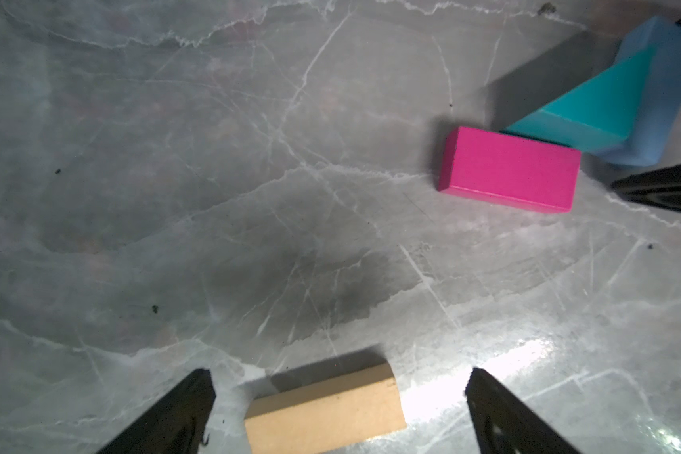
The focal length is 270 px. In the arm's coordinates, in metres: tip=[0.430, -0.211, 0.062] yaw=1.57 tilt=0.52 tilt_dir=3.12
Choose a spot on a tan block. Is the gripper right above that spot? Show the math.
Tan block: at (324, 416)
Where the gripper would land: (346, 337)
Offset right in the picture ≈ -0.011 m
Offset up in the picture ≈ -0.032 m
Picture right, in the arm's axes = (cos(yaw), sin(yaw)) = (cos(1.57), sin(1.57)) = (0.001, 1.000)
Picture up, in the arm's axes = (-sin(yaw), cos(yaw)) = (-1.000, 0.001)
Move = offset right × picture right + offset up × picture up = -0.011 × (0.001, 1.000) + (-0.032) × (-1.000, 0.001) = (0.032, -0.011) m
Goal = tip + move = (0.430, -0.211) + (0.032, -0.011) = (0.462, -0.222) m
Length of the move = √(0.032² + (-0.011)²) = 0.034 m
Lined up (within 0.02 m)? 0.034 ≥ 0.02, so no
